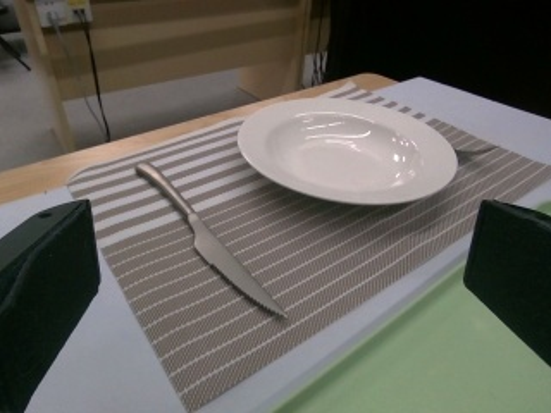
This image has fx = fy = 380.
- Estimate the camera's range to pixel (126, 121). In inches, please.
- That's 80.5 in.
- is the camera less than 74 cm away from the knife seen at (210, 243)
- yes
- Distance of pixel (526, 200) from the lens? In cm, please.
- Estimated at 38.3 cm.
